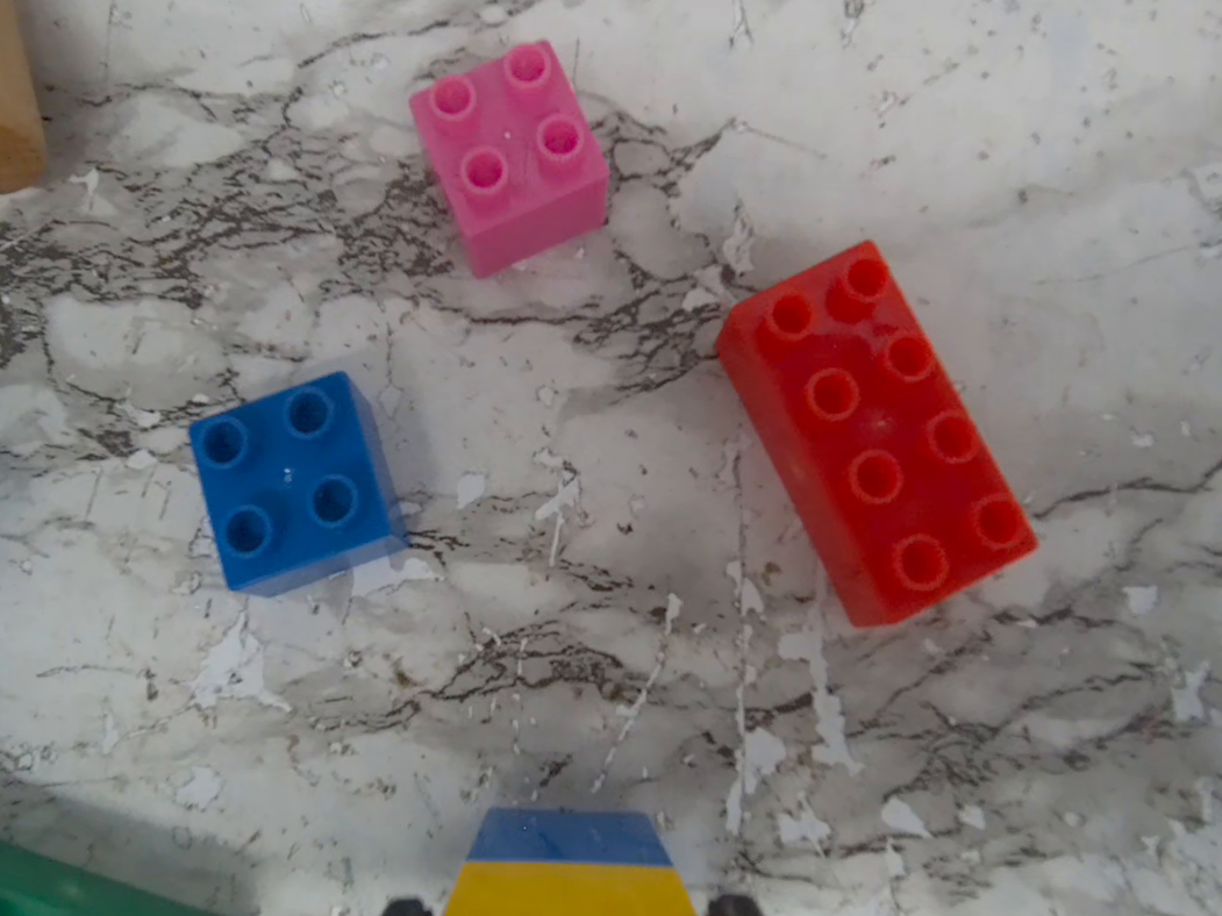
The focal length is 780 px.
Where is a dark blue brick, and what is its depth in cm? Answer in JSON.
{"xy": [299, 493], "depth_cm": 14.5}
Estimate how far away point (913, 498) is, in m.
0.144
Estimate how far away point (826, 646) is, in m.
0.159
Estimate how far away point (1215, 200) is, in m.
0.175
